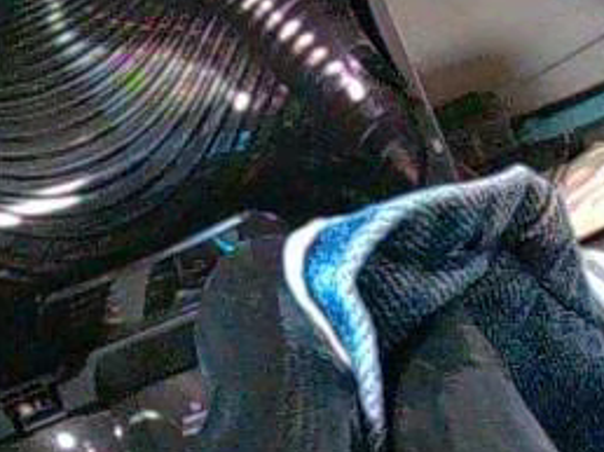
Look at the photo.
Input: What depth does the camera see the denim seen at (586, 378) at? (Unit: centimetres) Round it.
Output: Roughly 12 centimetres.
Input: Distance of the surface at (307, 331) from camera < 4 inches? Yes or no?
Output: yes
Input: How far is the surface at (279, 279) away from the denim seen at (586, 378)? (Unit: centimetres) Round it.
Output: My estimate is 5 centimetres.
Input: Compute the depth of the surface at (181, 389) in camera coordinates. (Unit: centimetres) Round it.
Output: Its depth is about 78 centimetres.
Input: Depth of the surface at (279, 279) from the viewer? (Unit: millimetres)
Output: Looks like 84 millimetres.
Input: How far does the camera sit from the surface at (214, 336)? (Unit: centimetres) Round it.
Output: Somewhere near 8 centimetres.
